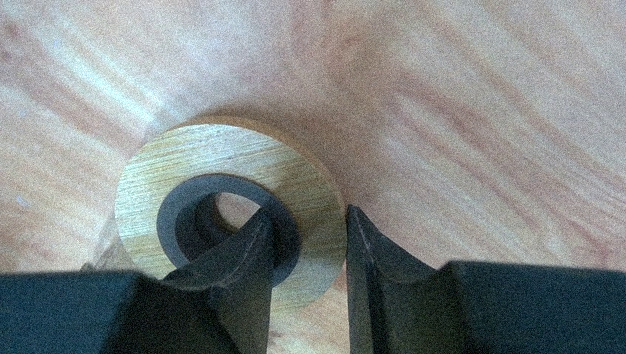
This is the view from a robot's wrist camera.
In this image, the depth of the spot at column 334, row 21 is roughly 12.0cm.
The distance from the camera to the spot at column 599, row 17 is 11.5cm.
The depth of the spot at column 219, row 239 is 15.8cm.
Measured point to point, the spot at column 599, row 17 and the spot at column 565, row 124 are 4.0cm apart.
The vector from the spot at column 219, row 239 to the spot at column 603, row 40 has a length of 18.1cm.
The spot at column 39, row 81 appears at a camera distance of 13.6cm.
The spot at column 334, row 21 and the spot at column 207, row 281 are 10.3cm apart.
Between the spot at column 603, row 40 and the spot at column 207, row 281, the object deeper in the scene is the spot at column 603, row 40.
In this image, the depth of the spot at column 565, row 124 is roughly 13.2cm.
